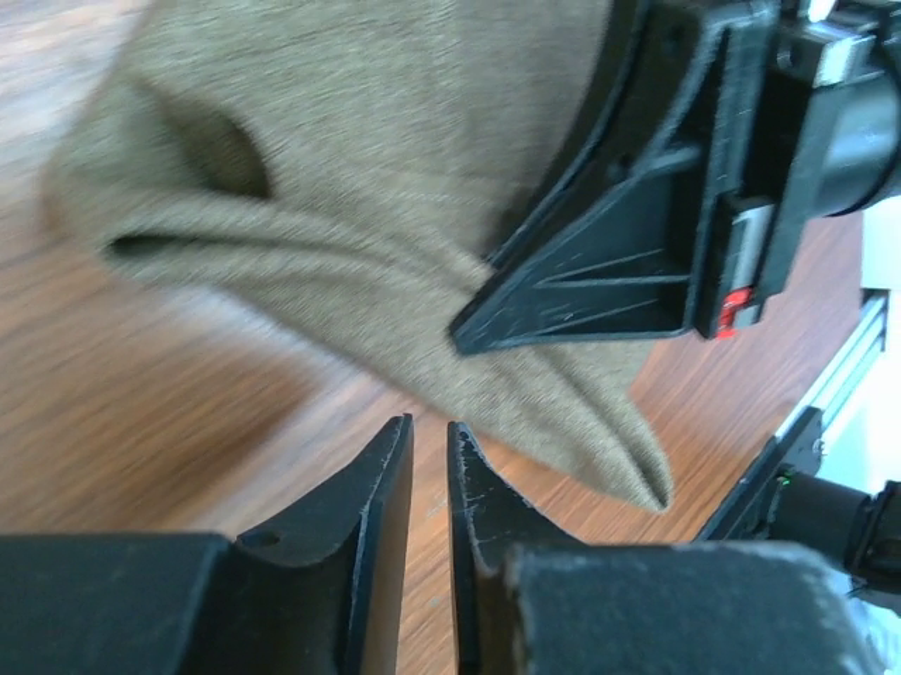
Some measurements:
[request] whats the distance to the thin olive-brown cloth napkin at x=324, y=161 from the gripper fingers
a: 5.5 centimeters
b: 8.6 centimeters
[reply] b
